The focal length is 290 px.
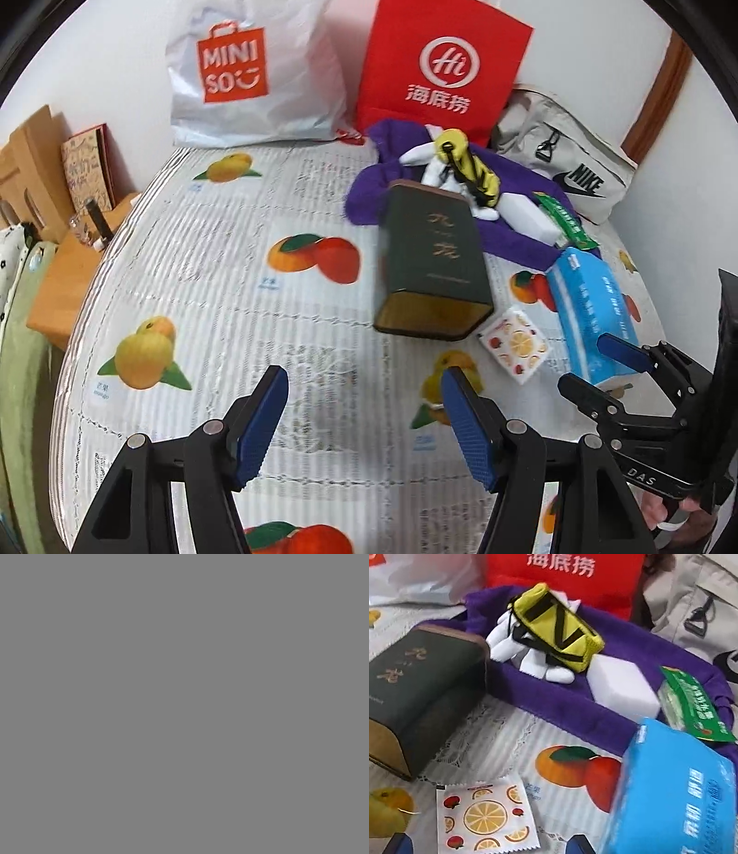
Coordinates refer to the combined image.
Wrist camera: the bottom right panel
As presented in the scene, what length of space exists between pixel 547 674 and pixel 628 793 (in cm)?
16.3

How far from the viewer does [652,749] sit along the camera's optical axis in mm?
187

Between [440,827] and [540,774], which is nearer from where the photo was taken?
[440,827]

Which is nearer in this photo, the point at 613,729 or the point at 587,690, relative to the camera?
the point at 613,729

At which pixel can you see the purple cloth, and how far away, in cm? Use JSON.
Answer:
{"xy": [559, 697], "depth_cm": 24.9}

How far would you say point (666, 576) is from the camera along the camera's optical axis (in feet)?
1.261

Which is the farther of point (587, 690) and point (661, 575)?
point (661, 575)

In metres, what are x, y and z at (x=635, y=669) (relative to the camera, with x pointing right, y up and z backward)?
(0.086, 0.038, -0.297)

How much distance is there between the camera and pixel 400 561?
338 millimetres

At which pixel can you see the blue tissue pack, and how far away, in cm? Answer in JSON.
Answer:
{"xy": [673, 820], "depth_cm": 14.7}

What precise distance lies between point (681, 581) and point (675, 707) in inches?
7.91

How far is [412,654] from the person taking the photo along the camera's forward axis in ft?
0.687

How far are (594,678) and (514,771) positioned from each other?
0.420 ft

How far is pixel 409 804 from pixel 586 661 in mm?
224

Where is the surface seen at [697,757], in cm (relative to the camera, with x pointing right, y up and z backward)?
(10.4, -3.2, -18.7)

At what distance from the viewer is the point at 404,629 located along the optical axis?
14.08 inches

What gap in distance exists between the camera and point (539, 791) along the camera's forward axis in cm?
21.1

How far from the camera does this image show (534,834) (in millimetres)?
173

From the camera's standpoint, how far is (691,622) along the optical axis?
36.1 cm
